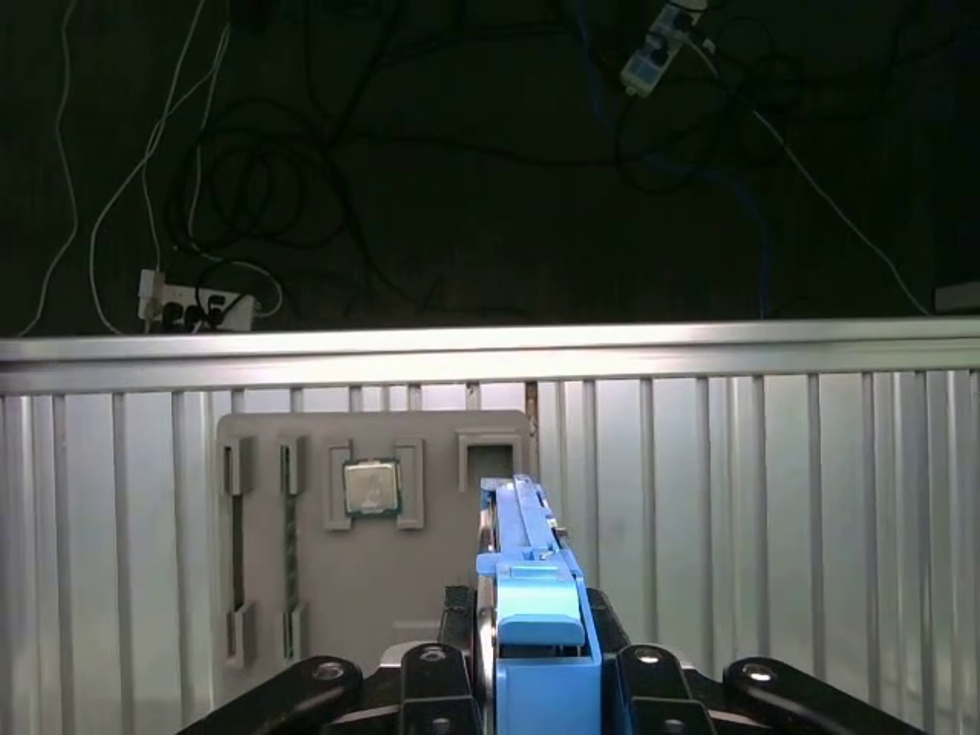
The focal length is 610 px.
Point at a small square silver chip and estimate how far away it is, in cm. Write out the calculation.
Location: (372, 483)
Opposite edges: (344, 488), (398, 486)
Size in the image = sqrt((398 - 344)**2 + (488 - 486)**2) = 54 px
Real size ~ 3.5 cm
Depth = focal length * real size / size in the image = 610 * 3.5 / 54 = 39.5 cm
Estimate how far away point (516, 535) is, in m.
0.169
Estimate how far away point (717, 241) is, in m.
1.264
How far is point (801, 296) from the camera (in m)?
1.273
